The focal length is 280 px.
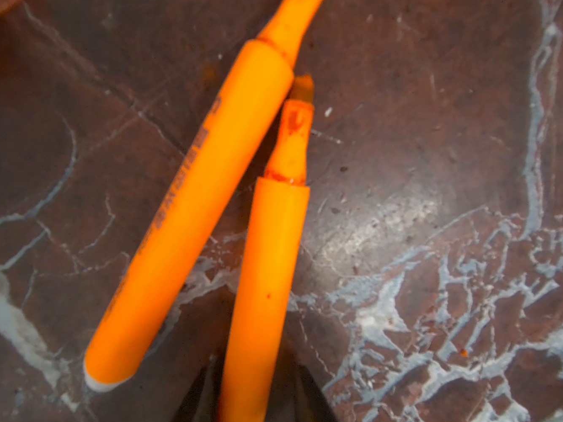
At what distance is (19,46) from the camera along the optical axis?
0.071m

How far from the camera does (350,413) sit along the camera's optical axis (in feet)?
0.340

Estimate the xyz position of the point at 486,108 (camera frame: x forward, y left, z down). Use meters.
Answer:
(0.093, -0.061, -0.028)

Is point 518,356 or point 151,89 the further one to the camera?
point 518,356

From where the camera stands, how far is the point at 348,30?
83 millimetres

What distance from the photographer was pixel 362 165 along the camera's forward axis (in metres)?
0.090

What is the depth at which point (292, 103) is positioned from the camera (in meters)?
0.075

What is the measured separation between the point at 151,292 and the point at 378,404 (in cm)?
8.9

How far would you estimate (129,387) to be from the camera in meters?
0.090

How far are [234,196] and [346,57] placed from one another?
49mm

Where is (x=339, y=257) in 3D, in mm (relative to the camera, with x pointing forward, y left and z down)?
(93, -18, 14)

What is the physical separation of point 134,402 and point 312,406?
6.2 cm

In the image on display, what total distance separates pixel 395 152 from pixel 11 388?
144 millimetres

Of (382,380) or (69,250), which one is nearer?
(69,250)

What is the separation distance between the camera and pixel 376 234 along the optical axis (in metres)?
0.094

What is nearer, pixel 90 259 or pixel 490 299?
pixel 90 259

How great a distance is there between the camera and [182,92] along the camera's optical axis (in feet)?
0.259

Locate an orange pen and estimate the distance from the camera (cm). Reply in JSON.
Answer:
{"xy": [265, 255], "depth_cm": 7.4}
